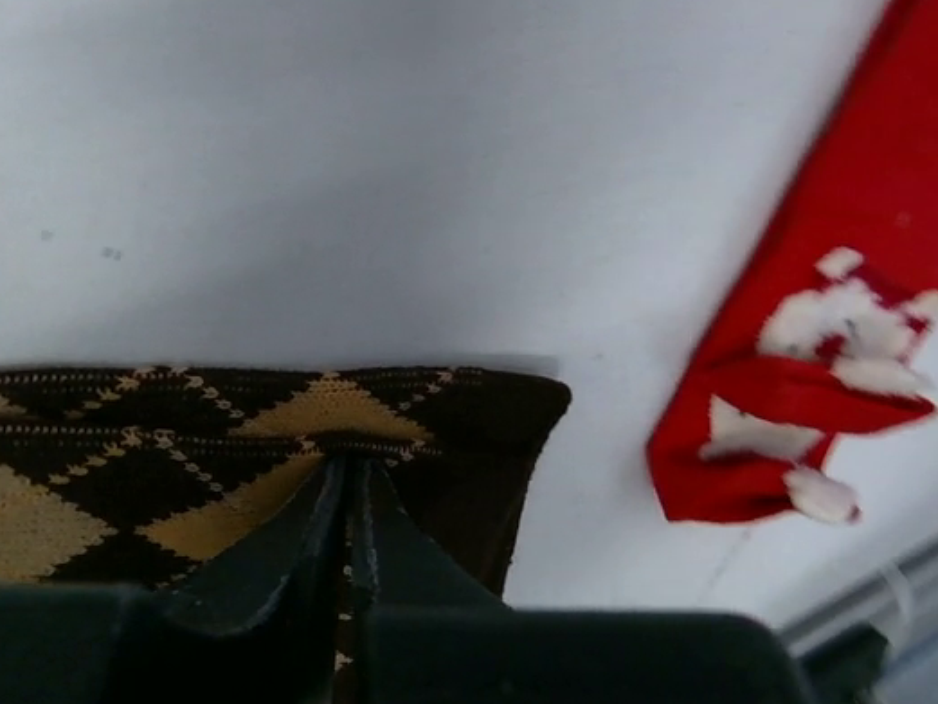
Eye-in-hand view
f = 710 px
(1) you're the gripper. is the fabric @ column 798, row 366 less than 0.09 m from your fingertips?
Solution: No
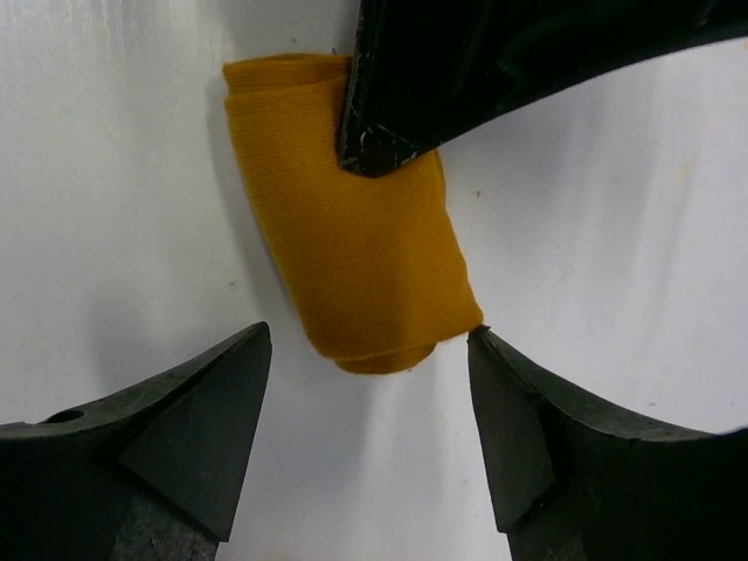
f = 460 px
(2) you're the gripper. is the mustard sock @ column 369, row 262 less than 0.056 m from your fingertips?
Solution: Yes
